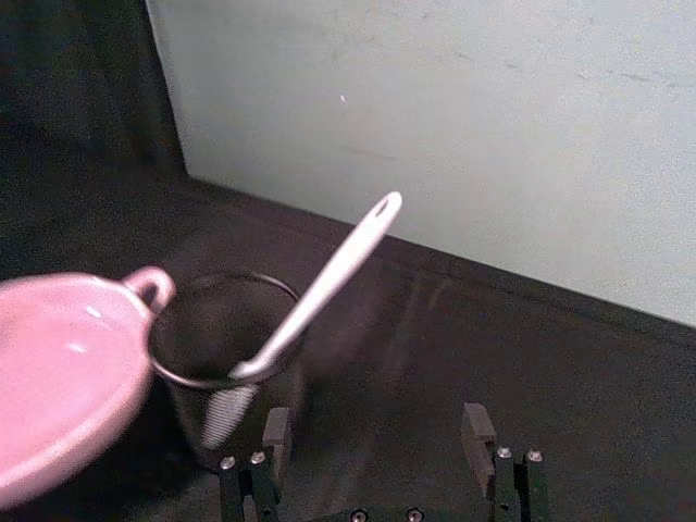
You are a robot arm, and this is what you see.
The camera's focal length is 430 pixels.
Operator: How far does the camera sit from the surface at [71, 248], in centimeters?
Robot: Roughly 46.1 centimeters.
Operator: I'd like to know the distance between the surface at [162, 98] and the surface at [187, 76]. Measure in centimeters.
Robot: Roughly 7.0 centimeters.
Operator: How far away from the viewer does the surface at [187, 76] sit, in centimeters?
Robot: Roughly 86.7 centimeters.
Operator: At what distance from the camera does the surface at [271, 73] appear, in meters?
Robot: Roughly 0.779 meters.
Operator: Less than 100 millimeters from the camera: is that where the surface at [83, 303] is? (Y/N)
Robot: N.
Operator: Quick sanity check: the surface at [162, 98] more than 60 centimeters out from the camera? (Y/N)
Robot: Y.
